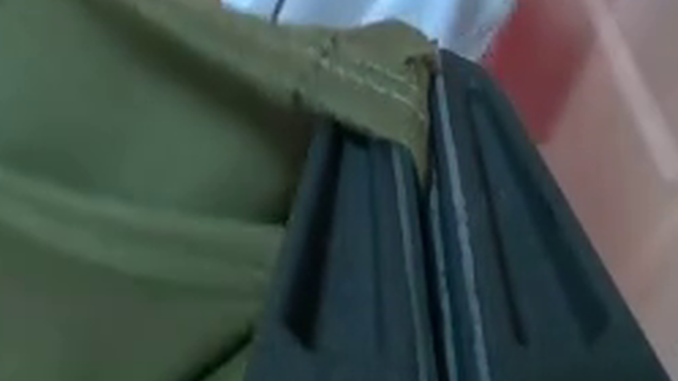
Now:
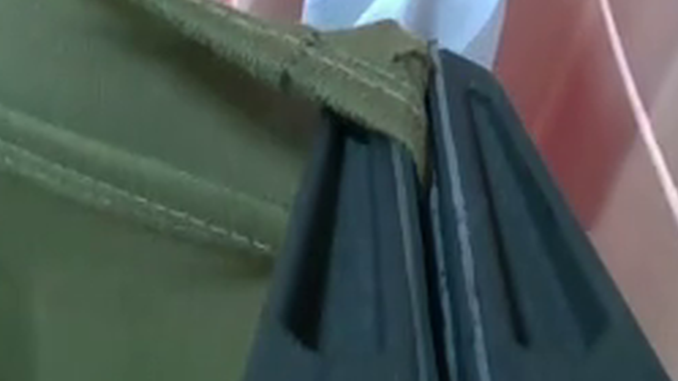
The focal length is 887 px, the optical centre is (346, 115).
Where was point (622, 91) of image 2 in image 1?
[576, 22]
